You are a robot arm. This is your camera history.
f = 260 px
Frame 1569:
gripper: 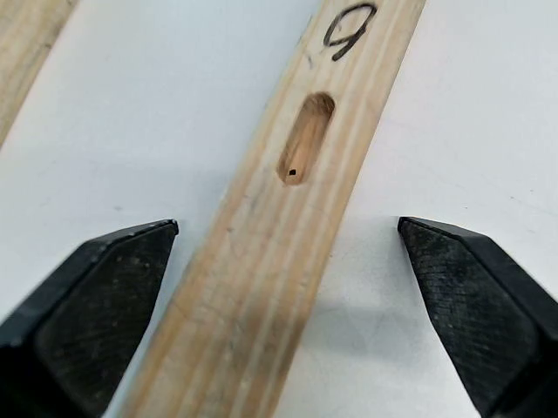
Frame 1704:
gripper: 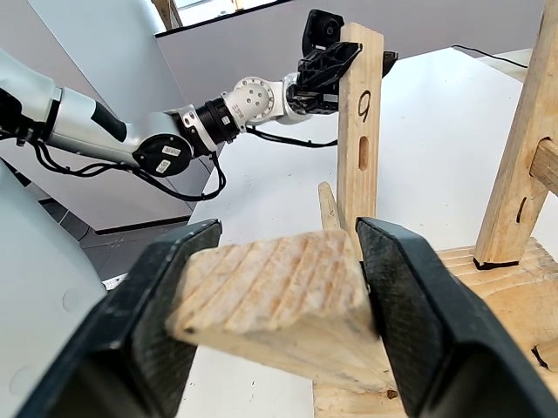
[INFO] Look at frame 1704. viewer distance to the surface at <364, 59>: 23.0 cm
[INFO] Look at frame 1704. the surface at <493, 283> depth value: 23.8 cm
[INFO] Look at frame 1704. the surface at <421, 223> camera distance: 34.6 cm
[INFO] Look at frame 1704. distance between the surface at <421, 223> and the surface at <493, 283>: 12.0 cm
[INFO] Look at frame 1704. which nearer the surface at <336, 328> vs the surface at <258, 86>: the surface at <336, 328>
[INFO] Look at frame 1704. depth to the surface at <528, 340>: 20.1 cm
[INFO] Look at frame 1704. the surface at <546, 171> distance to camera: 17.7 cm
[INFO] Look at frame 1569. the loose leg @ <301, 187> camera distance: 9.3 cm
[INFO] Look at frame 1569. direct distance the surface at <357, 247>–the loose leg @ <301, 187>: 3.2 cm
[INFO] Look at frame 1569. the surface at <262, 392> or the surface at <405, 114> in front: the surface at <262, 392>
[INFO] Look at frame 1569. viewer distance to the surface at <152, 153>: 12.0 cm
